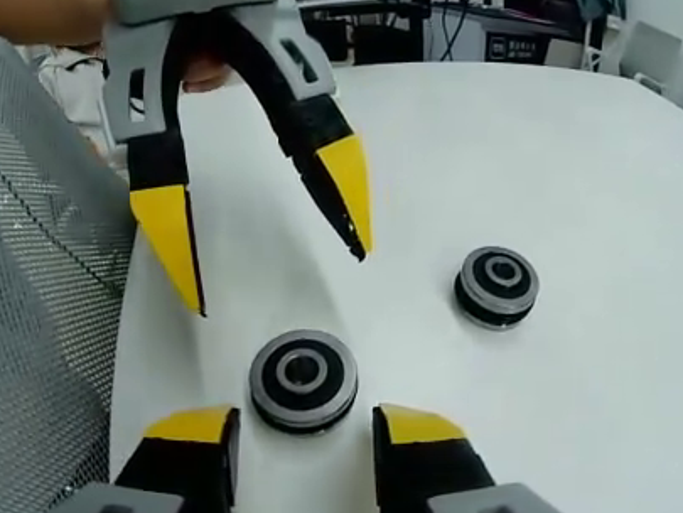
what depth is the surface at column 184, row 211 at Maybe 11.5 cm.
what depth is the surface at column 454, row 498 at Maybe 5.2 cm.
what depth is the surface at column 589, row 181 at Maybe 26.4 cm.
